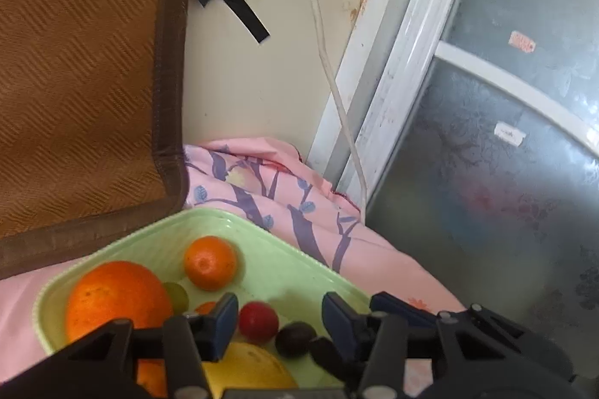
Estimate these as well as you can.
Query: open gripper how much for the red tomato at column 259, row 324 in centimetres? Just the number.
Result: 2.9
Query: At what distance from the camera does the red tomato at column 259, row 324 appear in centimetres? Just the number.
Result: 20.3
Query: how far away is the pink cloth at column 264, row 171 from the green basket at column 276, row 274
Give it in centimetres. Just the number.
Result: 20.8
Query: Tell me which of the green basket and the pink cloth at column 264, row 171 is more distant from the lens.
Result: pink cloth
